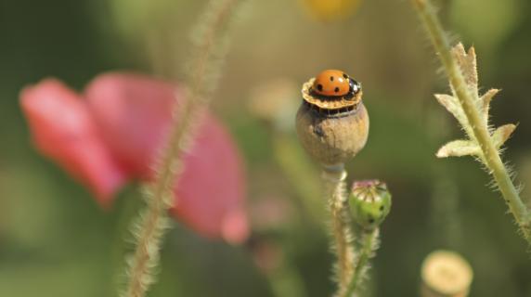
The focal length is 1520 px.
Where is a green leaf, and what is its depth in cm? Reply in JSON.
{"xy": [467, 65], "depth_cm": 23.1}
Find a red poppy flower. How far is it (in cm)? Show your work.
Location: (134, 146)
Endpoints: (24, 90), (243, 200)
Size in the image = sqrt((243 - 24)^2 + (200 - 90)^2) = 245 px
True size: about 5.4 cm
Distance = focal length * true size / size in the image = 1520 * 5.4 / 245 = 33.5 cm
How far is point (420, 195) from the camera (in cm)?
43.9
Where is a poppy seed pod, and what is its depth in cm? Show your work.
Location: (332, 118)
Endpoints: (330, 71), (333, 165)
Size in the image = sqrt((333 - 330)^2 + (165 - 71)^2) = 94 px
True size: about 1.4 cm
Distance = focal length * true size / size in the image = 1520 * 1.4 / 94 = 22.6 cm
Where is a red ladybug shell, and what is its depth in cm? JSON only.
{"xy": [331, 83], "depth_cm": 22.4}
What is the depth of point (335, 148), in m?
0.230
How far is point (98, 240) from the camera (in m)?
0.436
